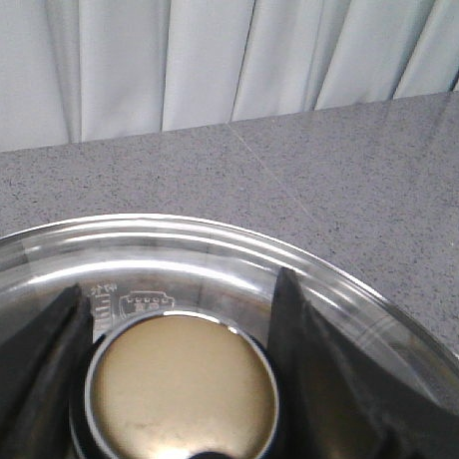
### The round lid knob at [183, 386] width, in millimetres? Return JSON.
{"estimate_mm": 38}

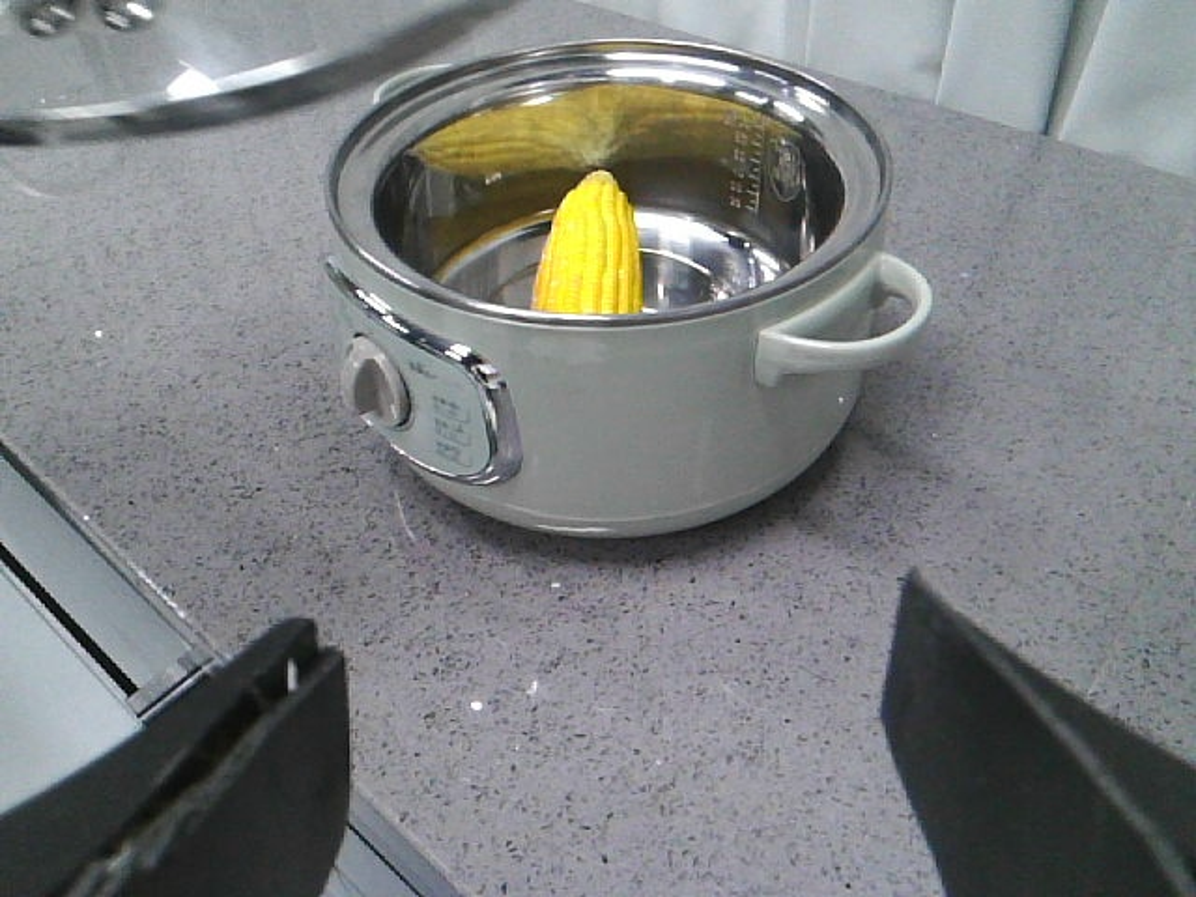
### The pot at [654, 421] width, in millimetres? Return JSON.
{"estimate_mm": 216}

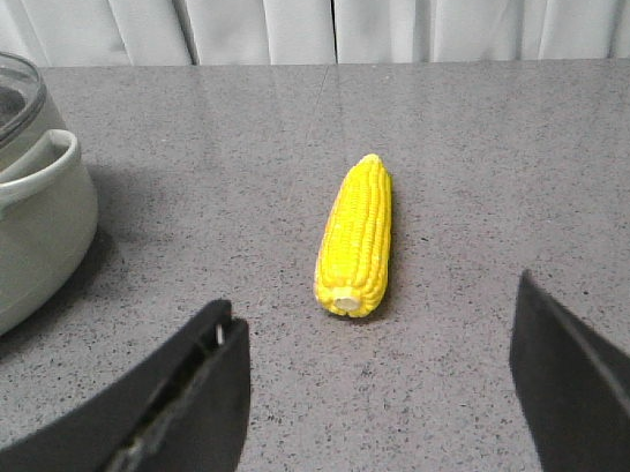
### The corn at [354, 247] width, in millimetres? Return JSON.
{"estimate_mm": 48}

